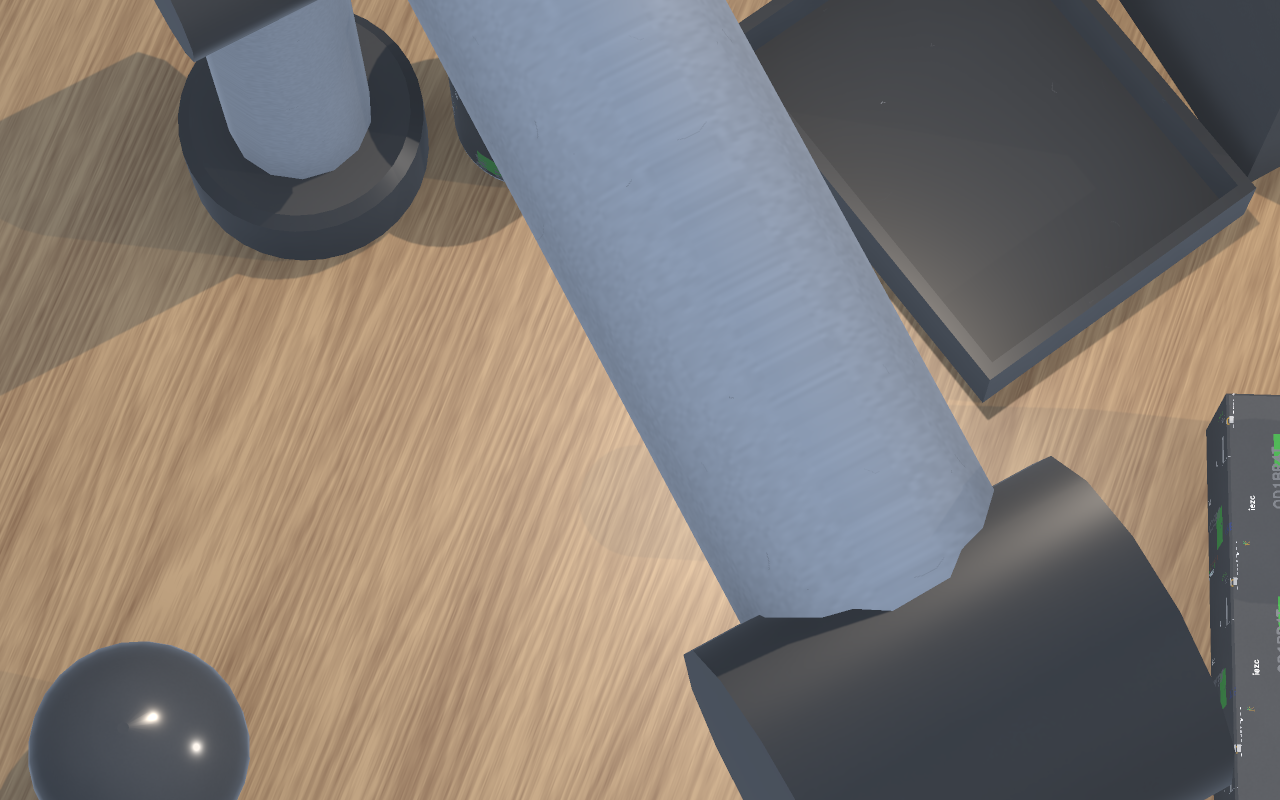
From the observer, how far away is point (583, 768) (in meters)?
1.048

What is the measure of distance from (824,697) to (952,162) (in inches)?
24.34

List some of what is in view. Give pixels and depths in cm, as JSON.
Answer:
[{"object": "tray", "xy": [998, 162], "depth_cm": 110.6}]

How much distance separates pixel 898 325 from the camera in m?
0.533

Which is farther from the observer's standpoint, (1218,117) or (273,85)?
(1218,117)

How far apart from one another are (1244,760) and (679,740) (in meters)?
0.175

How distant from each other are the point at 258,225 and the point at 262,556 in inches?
4.18

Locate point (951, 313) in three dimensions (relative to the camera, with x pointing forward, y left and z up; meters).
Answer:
(1.068, -0.100, 0.028)

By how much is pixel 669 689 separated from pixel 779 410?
54.5 cm

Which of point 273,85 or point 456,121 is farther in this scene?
point 456,121

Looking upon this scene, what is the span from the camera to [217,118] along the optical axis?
1.077 metres

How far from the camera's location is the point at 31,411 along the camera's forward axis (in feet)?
3.556

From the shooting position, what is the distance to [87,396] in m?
1.085

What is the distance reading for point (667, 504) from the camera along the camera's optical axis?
1.074 m

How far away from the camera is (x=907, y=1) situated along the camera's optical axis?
44.24 inches

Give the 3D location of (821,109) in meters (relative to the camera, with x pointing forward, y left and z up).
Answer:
(1.112, -0.060, 0.097)

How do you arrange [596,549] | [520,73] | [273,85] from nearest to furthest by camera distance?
[520,73]
[273,85]
[596,549]

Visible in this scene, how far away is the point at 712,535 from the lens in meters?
0.529
